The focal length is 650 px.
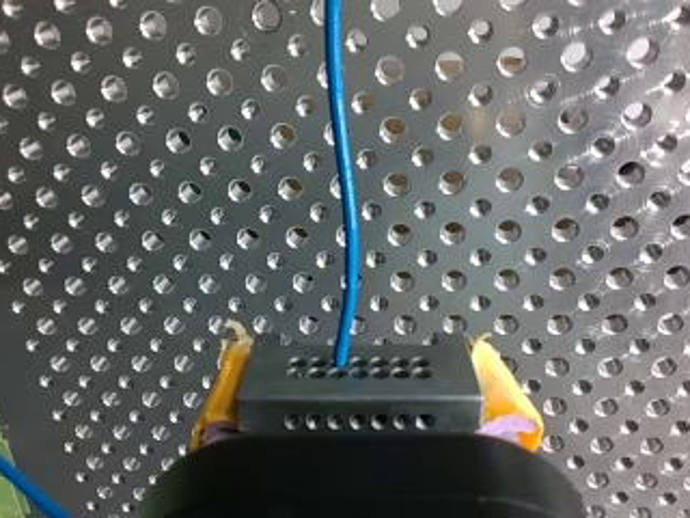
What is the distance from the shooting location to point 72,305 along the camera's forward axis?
0.284 metres

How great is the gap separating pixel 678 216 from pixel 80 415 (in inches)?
10.76

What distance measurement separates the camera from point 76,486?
0.335 metres

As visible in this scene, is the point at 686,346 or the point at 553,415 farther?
the point at 553,415

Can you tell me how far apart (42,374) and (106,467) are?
0.059m

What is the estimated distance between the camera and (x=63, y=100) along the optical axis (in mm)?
244

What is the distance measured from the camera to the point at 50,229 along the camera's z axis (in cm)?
26.8

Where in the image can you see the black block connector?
(356, 393)

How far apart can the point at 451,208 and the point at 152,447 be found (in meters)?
0.189

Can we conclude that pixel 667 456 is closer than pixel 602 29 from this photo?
No

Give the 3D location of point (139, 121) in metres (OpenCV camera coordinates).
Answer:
(-0.076, -0.050, 0.242)

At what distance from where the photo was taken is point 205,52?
8.96 inches

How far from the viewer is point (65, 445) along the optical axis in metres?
0.323

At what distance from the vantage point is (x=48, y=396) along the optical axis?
0.310 metres

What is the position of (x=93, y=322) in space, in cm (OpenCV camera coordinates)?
(-11.1, 2.8, 28.8)

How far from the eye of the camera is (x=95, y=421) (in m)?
0.313

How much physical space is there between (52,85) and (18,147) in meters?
0.031

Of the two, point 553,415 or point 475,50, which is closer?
point 475,50
